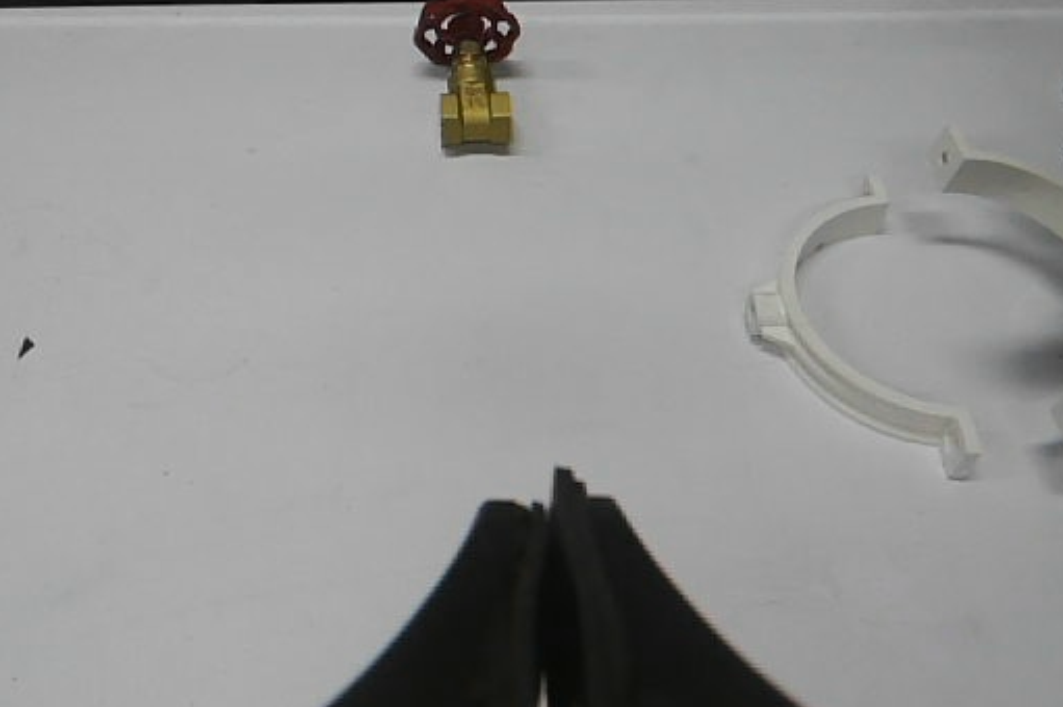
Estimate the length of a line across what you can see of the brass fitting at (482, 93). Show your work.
Real size ≈ 2.7 cm
Edge pixels: (448, 93), (504, 93)
Size in pixels = 504 − 448 = 56 px
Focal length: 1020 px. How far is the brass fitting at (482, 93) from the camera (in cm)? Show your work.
Depth = focal length × real size / size in pixels = 1020 × 2.7 / 56 = 49.2 cm
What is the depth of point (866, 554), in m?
0.373
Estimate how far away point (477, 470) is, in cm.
38.6
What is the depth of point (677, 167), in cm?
49.6
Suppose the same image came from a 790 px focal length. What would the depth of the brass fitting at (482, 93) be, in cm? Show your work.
Depth = focal length × real size / size in pixels = 790 × 2.7 / 56 = 38.1 cm
